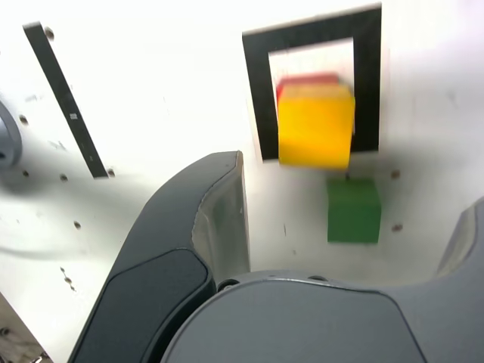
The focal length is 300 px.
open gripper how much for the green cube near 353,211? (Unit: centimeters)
roughly 4.0 centimeters
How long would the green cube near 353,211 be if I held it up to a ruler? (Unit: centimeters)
Around 5.7 centimeters, longest side.
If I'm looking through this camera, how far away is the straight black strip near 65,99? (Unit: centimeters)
28.1 centimeters or so.
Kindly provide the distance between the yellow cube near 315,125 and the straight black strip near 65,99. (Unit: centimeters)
Around 24.5 centimeters.
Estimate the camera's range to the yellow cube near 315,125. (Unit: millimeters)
Looks like 163 millimeters.
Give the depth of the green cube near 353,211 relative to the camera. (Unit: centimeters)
Roughly 22.9 centimeters from the viewpoint.
